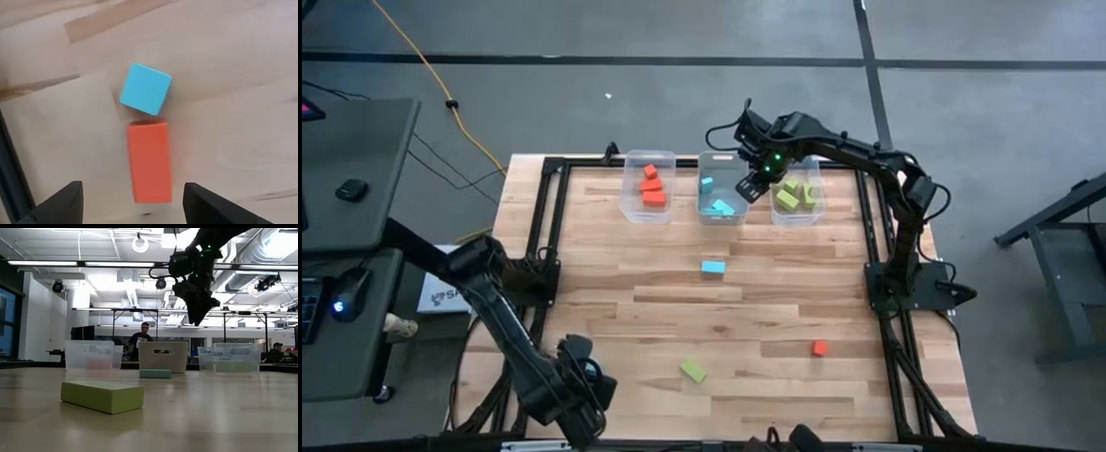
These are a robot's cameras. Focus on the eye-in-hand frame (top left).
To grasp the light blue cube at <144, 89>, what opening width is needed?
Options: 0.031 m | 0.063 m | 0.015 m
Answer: 0.031 m
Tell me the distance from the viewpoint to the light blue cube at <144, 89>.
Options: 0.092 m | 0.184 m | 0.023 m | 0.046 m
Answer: 0.184 m
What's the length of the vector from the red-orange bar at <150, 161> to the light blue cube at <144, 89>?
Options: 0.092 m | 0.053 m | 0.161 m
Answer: 0.053 m
